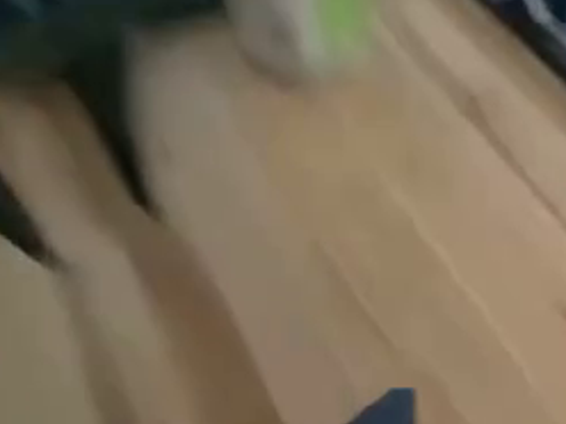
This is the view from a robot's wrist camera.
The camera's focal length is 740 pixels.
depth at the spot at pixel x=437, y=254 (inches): 18.8
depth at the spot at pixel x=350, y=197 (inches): 20.7
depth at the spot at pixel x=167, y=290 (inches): 19.1
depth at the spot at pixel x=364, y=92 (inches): 23.9
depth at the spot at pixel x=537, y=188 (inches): 20.0
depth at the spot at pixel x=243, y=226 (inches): 20.4
